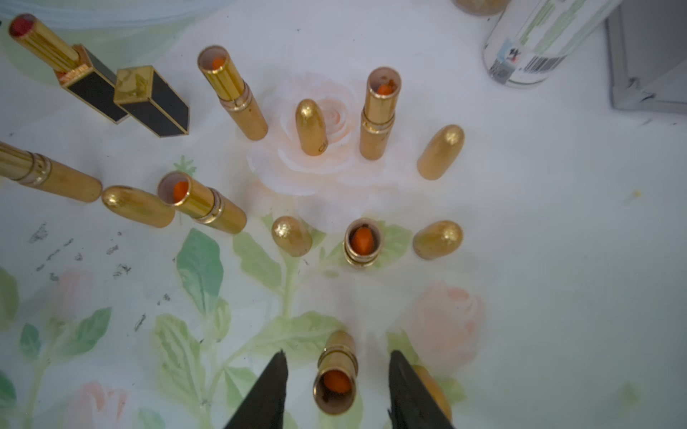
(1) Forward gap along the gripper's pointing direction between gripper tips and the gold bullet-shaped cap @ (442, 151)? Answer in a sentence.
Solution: The remaining forward travel before the fingers are even with the gold bullet-shaped cap @ (442, 151) is 3.1 inches.
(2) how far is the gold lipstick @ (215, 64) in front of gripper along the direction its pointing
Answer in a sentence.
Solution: The approach depth from the fingertips to the gold lipstick @ (215, 64) is about 3.2 inches.
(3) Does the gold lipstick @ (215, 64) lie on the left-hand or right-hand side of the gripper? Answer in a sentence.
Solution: In this image, the gold lipstick @ (215, 64) sits on the gripper's left.
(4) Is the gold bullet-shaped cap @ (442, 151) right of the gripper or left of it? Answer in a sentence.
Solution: The gold bullet-shaped cap @ (442, 151) is positioned to the gripper's right.
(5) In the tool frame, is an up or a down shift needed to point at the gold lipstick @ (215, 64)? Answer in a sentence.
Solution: To aim directly at the gold lipstick @ (215, 64), the end effector must shift, in its own frame, up.
